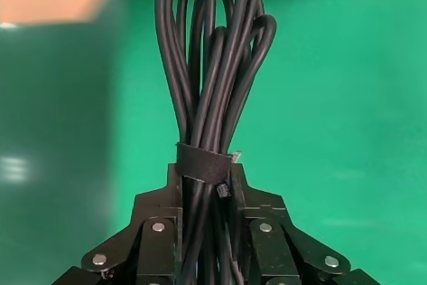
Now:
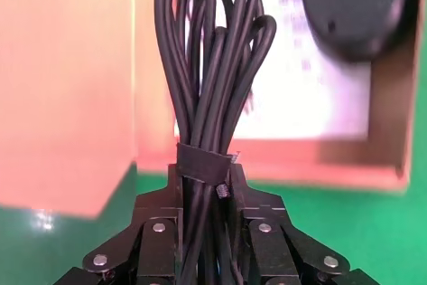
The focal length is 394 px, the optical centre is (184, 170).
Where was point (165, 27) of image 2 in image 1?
moved
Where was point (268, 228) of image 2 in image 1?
on the gripper
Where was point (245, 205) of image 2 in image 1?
on the gripper
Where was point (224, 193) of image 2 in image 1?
on the gripper
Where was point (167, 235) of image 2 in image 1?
on the gripper
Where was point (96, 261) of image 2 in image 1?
on the gripper
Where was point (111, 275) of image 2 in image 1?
on the gripper
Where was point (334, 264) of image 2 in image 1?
on the gripper
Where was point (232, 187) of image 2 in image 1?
on the gripper
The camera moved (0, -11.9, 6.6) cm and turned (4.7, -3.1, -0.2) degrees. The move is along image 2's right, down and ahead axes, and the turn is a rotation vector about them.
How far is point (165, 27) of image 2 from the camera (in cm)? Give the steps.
In image 1: it moved, so can't triangulate
Depth: about 15.0 cm
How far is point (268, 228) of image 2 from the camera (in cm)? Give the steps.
In image 1: it moves with the camera, so can't triangulate
Depth: about 12.1 cm
